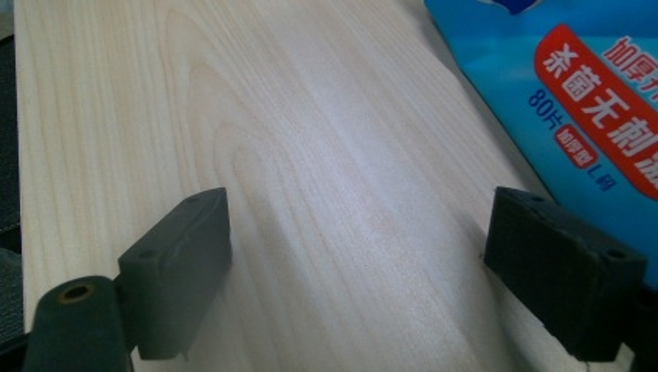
the depth at the spot at [39, 53]?

0.150 metres

The spot at [39, 53] is how far from the spot at [252, 242]?

0.138 metres

how far the spot at [382, 109] from the spot at [483, 24]

0.048 metres

How far does the camera sit from the spot at [252, 242]?

0.105 metres

Is the spot at [483, 24] more remote from the camera than the spot at [615, 107]?

yes

How far does the camera sit from the spot at [27, 140]?

0.127 metres

Please determine how far apart the spot at [27, 140] and the spot at [615, 107] are.

0.193 metres

